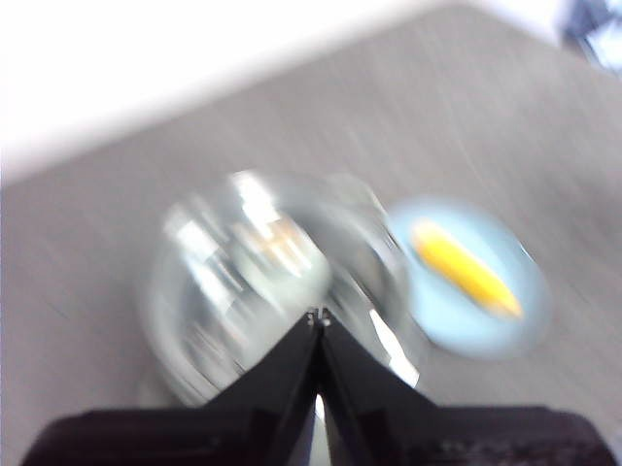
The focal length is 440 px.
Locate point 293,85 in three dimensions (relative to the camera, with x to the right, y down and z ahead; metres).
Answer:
(-0.048, -0.290, 0.866)

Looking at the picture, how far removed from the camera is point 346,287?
20.25 inches

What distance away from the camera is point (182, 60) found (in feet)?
2.505

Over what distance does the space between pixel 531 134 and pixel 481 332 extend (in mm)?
421

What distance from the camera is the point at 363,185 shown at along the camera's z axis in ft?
2.284

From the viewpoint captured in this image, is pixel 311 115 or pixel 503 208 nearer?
pixel 503 208

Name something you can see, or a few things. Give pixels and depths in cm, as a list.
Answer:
- blurred steamer (254, 282): 37.8 cm

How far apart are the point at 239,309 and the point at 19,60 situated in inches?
18.89

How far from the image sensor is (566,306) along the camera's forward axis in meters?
0.547

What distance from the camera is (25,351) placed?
51.6cm

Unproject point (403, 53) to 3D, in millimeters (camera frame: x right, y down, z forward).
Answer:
(181, -382, 938)

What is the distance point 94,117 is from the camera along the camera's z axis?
2.410ft

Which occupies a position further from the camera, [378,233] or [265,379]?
[378,233]

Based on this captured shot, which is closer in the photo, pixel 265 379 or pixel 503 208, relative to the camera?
pixel 265 379

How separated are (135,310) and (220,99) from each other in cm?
45.3

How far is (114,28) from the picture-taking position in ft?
2.151

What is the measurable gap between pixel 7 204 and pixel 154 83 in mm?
300

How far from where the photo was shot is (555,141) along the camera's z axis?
2.484ft
